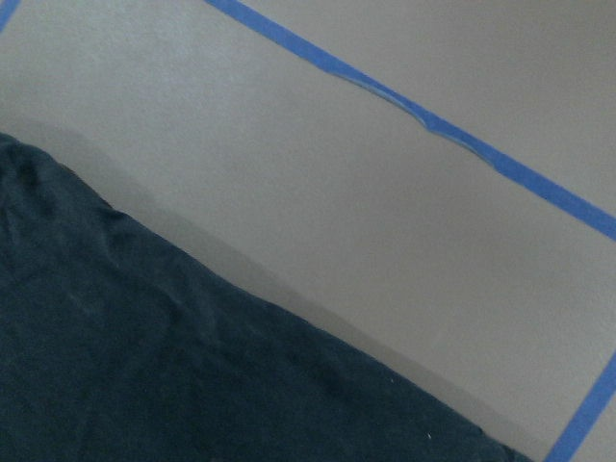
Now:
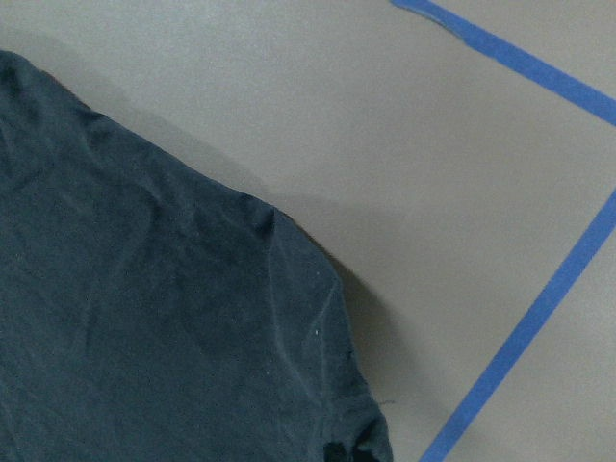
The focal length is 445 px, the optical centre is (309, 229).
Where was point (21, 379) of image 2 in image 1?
out of view
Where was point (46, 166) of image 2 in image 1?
[55, 262]
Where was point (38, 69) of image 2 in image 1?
[61, 165]
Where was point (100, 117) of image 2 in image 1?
[123, 217]
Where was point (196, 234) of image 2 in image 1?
[216, 343]
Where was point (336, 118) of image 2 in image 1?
[366, 234]
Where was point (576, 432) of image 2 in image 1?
out of view
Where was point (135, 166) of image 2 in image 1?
[155, 269]
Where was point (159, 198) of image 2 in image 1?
[178, 303]
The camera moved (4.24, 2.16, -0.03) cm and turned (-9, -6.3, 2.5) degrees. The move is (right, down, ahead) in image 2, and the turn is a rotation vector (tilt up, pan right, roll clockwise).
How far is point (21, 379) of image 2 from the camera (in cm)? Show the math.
Same point in image 1: out of view, so can't triangulate
Estimated depth ≈ 27.8 cm
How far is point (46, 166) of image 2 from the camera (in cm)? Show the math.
Same point in image 1: (55, 262)
Lens distortion: small
Without the rotation = (55, 262) rotated by (9, 6.3, -2.5) degrees = (117, 201)
Shift in x = 117 - 46 = 71 px
Pixels from centre = 117 - 309 = -192 px
Depth = (focal length * move right - pixels from centre * move ahead) / shift = (445 * 4.24 - (-192) * (-0.03)) / 71 = (1886.8 - 5.76) / 71 = 1881.04 / 71 = 26.5 cm
